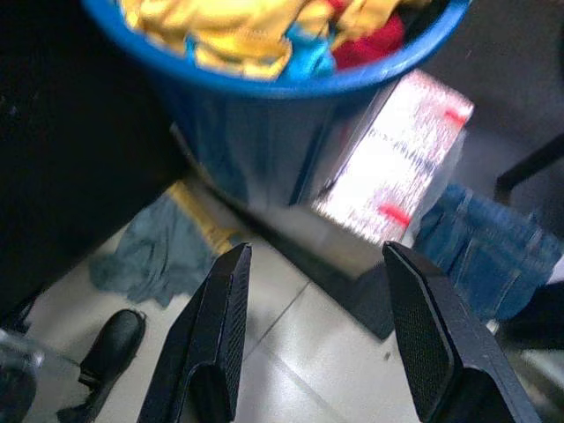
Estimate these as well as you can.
Input: Measure how far point (486, 333) and point (489, 222) are from each other. Measure in m. Roughly is fine.
Output: 0.66 metres
Input: Depth comparison between point (486, 333) and point (134, 267): which is farther?
Output: Point (134, 267) is further away.
Input: What distance separates point (493, 364) from the camera, in m? Roughly is fine.
Output: Looks like 0.07 metres.
Input: How do point (505, 259) and point (426, 334) compare, which is closer to the camera?
Output: Point (426, 334) is nearer the lens.
Input: Which is the far one, point (135, 16) or point (489, 222)?
Output: Point (489, 222) is more distant.
